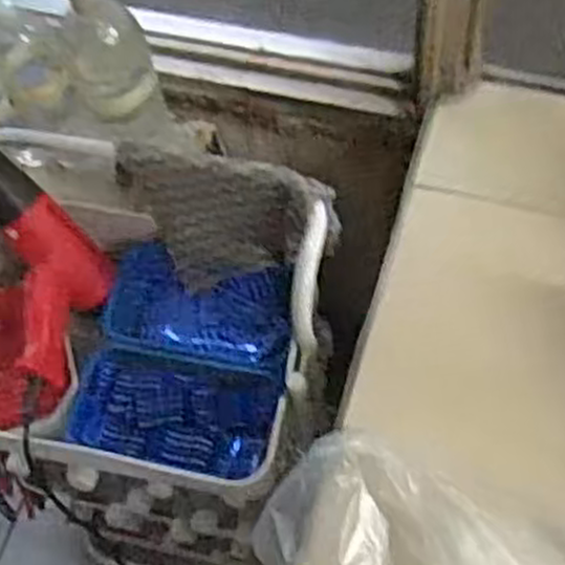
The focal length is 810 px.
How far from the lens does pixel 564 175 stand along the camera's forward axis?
3.178 feet

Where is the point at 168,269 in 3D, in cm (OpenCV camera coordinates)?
(-13.8, -1.5, 99.8)

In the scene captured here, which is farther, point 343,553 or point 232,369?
point 232,369

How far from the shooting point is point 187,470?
0.880 meters

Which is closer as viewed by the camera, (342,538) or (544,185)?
(342,538)

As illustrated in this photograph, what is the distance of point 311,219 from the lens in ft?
2.745

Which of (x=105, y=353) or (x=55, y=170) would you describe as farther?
(x=55, y=170)

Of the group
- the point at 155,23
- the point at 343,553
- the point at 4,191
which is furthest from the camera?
the point at 155,23

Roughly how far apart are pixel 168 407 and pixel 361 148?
435 mm

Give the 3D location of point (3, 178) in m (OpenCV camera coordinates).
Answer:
(-0.302, -0.112, 0.910)

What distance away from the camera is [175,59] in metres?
1.103

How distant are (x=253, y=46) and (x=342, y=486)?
2.051 feet

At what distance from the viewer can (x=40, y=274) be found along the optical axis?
3.042ft

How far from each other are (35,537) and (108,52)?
1.022 metres

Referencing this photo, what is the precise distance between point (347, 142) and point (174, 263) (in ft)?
0.965

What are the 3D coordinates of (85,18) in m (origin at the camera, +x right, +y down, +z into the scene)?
(-0.199, -0.267, 0.855)

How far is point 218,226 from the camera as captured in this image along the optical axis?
3.110ft

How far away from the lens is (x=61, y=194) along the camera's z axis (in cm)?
111.5

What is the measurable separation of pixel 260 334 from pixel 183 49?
1.314 feet

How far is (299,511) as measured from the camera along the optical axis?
71.9 centimetres

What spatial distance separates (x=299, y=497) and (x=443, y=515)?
13.2cm

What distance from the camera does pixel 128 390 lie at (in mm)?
928

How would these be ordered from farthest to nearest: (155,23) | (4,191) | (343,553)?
(155,23)
(4,191)
(343,553)
